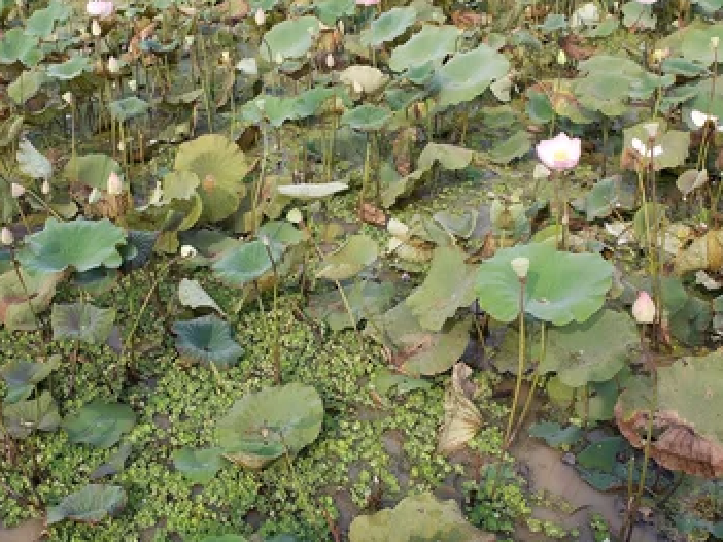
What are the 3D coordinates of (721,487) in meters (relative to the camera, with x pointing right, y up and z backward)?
(0.79, -0.47, -1.86)

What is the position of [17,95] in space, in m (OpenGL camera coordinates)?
(-1.32, 0.67, -3.01)

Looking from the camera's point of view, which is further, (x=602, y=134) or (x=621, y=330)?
(x=602, y=134)

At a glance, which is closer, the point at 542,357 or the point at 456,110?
the point at 542,357

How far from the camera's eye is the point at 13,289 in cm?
214

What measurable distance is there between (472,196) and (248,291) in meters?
1.09

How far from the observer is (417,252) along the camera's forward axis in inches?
95.7

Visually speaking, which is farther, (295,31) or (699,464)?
(295,31)

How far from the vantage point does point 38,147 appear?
3.23m

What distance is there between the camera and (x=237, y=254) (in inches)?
87.3

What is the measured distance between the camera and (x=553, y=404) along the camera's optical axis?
2097 mm

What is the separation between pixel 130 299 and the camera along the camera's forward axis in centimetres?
242

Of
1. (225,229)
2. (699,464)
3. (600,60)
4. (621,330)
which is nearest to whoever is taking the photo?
(699,464)

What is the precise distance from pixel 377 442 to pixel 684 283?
3.40 ft

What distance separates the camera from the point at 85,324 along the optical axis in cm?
204

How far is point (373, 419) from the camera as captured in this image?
6.80ft

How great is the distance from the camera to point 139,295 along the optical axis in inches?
96.1

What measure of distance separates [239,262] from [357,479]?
67cm

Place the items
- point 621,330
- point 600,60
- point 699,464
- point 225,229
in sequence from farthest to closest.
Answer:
point 600,60 > point 225,229 > point 621,330 > point 699,464

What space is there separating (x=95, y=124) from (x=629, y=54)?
2.60m

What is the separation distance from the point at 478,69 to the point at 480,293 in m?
1.41

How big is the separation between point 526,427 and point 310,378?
1.86 feet

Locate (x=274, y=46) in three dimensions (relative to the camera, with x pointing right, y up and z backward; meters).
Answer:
(-0.37, 0.96, -3.42)
